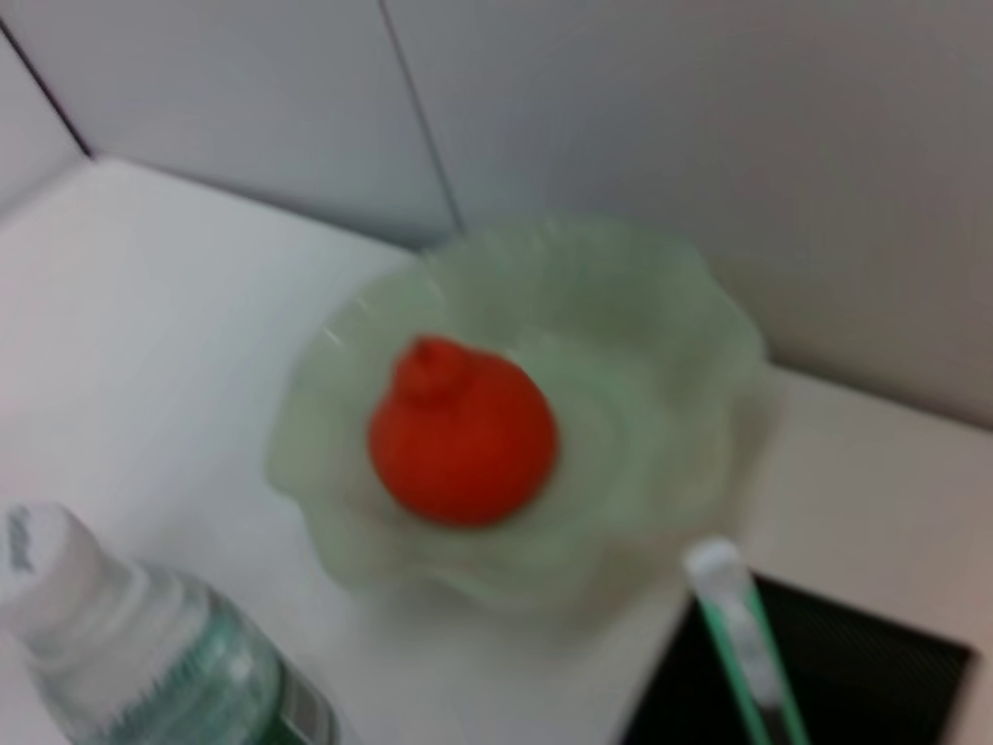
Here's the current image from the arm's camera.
Find the real distance, not the image one, between the pale green fruit plate located at 652,359 and the orange located at 463,432.
=> 4.3 in
Which one is more distant from the lens: the orange located at 463,432 or the pale green fruit plate located at 652,359?
=> The pale green fruit plate
How wide must the gripper open to fit around the orange located at 463,432?
=> 3.1 in
The bottle located at 110,651 is how far from the camera?
=> 10.2 in
